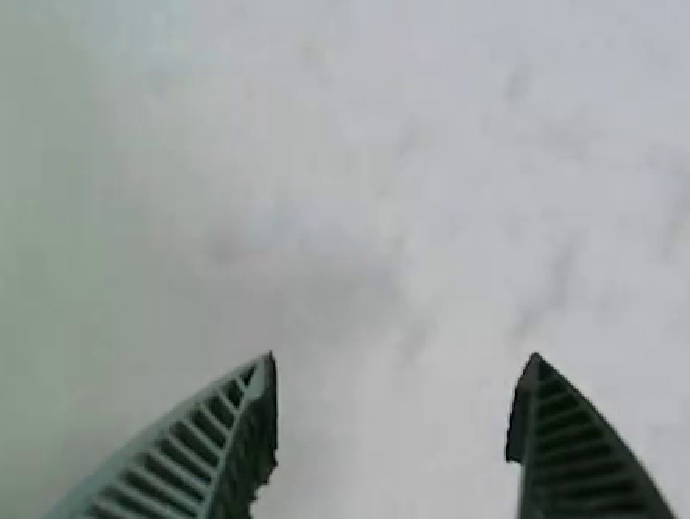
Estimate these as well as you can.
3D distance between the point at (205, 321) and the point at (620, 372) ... 10 centimeters
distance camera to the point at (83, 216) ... 18 centimeters
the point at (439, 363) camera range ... 17 centimeters
